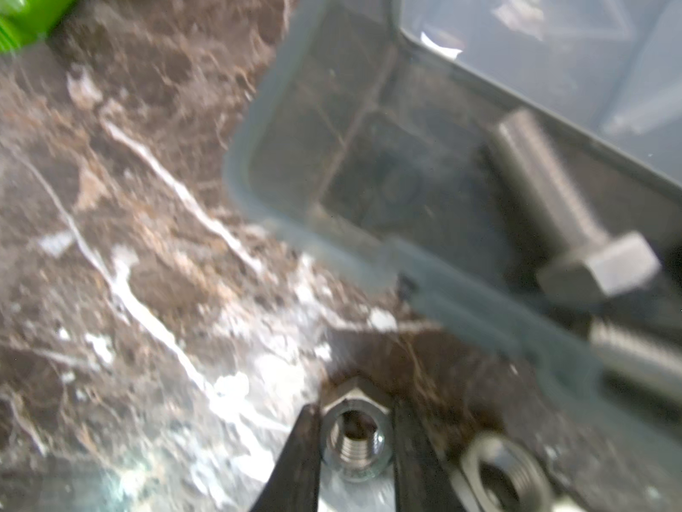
Please tell me the depth of the silver nut at <356, 436> as seen from the camera. [centimetres] Just the number.
=> 10.1
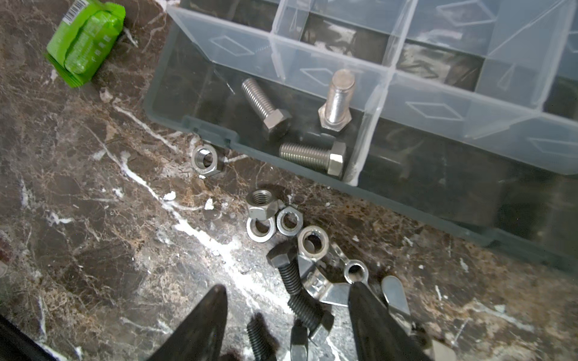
Please tell me the depth of point <449, 63> as seen from the camera. [centimetres] Just the number.
=> 16.1
